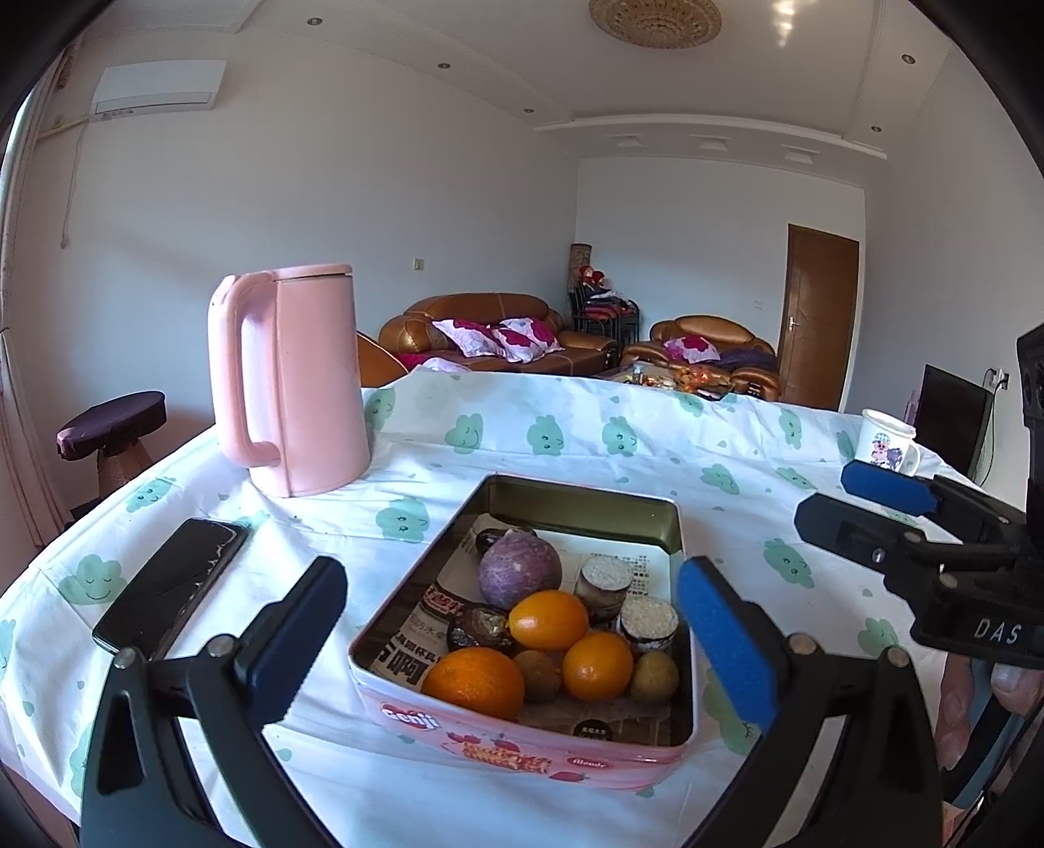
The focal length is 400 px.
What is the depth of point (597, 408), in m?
0.498
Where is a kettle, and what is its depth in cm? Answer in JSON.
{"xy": [280, 331], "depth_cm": 29.2}
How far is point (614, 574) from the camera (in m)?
0.226
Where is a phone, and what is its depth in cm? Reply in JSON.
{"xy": [194, 552], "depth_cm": 23.2}
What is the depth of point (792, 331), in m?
3.383
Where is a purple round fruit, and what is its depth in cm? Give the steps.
Position in the image: (520, 566)
Edge pixels: (479, 584), (555, 550)
Span in pixels = √((555 - 479)² + (584 - 550)²) = 83 px
Physical span ≈ 4.7 cm
Depth = focal length · physical span / span in pixels = 400 · 4.7 / 83 = 22.7 cm
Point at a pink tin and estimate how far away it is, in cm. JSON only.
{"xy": [552, 507], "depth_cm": 30.9}
